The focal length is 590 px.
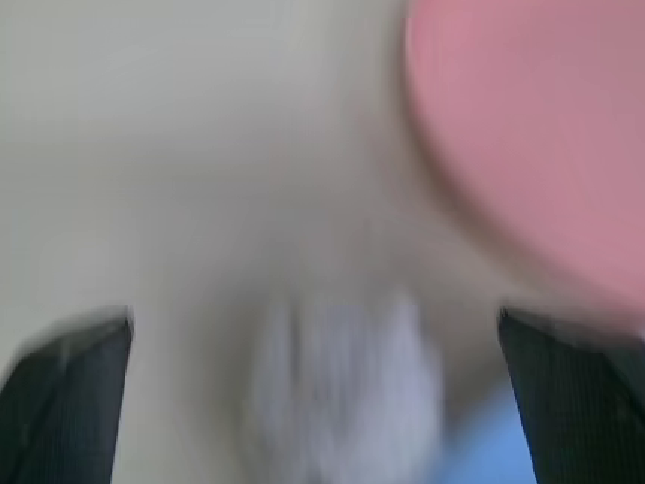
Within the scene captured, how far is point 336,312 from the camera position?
180 mm

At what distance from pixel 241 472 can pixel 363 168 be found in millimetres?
112

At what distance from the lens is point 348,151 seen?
21.5cm

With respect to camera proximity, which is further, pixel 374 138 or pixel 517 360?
pixel 374 138

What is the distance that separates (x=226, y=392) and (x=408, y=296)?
6.5 centimetres

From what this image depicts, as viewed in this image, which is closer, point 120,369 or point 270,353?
point 120,369

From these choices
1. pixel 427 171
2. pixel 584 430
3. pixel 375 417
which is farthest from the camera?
pixel 427 171

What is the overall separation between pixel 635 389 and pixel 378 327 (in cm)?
11.0

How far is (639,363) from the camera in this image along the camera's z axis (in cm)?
7.3

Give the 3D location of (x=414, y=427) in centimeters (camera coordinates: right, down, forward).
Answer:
(2.5, 5.1, 16.0)

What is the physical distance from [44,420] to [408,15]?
21.7cm

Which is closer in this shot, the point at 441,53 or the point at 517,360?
the point at 517,360

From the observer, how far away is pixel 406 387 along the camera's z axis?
0.166 metres

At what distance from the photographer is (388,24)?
24.5 cm

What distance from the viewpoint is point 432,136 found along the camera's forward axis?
0.731ft

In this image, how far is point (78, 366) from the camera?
73 mm

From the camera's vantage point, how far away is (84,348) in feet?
0.253

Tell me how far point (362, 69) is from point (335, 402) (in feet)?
0.430

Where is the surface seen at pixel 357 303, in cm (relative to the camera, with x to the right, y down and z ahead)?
(1.1, 1.9, 18.3)

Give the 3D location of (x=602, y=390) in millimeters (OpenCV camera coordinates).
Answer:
(34, 18, 74)

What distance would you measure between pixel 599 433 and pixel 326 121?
164mm

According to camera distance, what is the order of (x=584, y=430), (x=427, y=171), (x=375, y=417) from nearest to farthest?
(x=584, y=430)
(x=375, y=417)
(x=427, y=171)

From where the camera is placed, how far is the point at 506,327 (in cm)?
10.2
